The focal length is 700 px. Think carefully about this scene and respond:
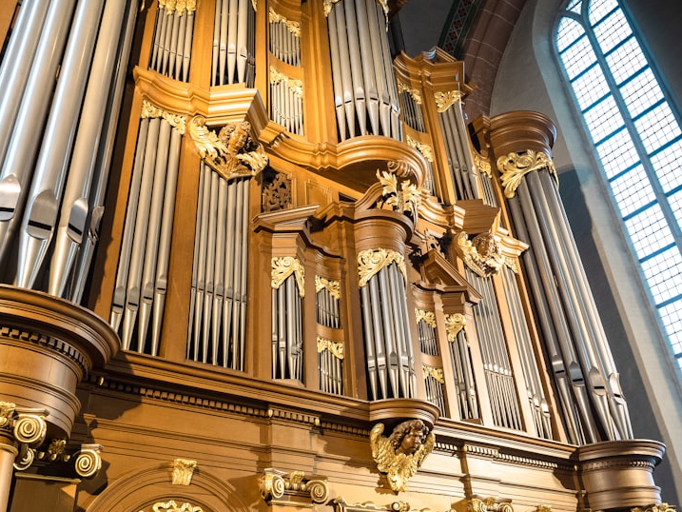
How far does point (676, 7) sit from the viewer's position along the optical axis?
11949mm

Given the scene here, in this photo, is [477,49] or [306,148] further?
[477,49]

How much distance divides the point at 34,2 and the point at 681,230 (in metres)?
9.73

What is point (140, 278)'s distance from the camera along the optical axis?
5229 millimetres

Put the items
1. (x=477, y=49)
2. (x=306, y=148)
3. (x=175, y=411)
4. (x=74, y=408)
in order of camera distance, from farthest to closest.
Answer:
(x=477, y=49) → (x=306, y=148) → (x=175, y=411) → (x=74, y=408)

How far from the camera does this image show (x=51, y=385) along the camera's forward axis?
3.85 meters

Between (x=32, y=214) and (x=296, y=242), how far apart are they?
2489 millimetres

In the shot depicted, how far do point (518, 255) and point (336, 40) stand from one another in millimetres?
3567

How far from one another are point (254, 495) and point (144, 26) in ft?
15.0

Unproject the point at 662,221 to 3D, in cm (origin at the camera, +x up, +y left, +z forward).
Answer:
(57, -519, 1140)

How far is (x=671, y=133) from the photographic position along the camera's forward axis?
11.6 meters

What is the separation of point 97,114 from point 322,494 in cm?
322

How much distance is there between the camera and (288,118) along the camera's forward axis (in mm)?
7560

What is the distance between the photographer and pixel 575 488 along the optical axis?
24.3 ft

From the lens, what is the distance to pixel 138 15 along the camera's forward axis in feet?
22.3

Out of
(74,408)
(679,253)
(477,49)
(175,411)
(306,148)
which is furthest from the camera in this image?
(477,49)

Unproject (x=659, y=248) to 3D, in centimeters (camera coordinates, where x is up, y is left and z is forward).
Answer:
(12, -508, 1130)

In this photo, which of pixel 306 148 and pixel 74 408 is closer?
pixel 74 408

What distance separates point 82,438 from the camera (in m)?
4.49

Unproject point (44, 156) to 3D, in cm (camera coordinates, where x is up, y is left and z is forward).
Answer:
(65, 193, 453)

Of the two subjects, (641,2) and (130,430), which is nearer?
(130,430)

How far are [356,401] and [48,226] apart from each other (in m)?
2.74

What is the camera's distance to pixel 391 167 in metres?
7.23
